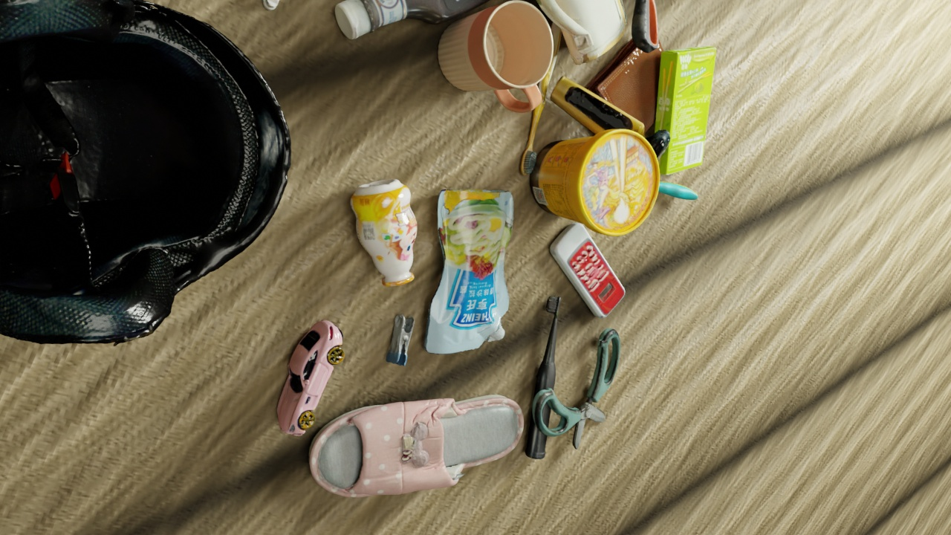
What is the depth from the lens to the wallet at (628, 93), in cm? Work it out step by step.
Edge pixels: (591, 80), (654, 131)
Actual size across the view ~ 10.3 cm
Size in pixels = sqrt((654 - 591)**2 + (131 - 80)**2) = 81 px
Focal length ~ 680 px
Depth = focal length * actual size / size in pixels = 680 * 10.3 / 81 = 86.5 cm
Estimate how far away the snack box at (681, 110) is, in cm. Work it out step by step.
Edge pixels: (689, 48), (678, 172)
Actual size across the view ~ 16.3 cm
Size in pixels = sqrt((689 - 678)**2 + (172 - 48)**2) = 124 px
Depth = focal length * actual size / size in pixels = 680 * 16.3 / 124 = 89.4 cm
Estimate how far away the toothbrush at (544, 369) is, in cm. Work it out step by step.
Edge pixels: (556, 296), (533, 458)
Actual size across the view ~ 21.2 cm
Size in pixels = sqrt((556 - 533)**2 + (458 - 296)**2) = 164 px
Depth = focal length * actual size / size in pixels = 680 * 21.2 / 164 = 87.9 cm
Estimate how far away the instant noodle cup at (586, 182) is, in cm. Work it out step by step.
Edge pixels: (529, 182), (660, 182)
Actual size across the view ~ 15.4 cm
Size in pixels = 660 - 529 = 131 px
Depth = focal length * actual size / size in pixels = 680 * 15.4 / 131 = 79.9 cm
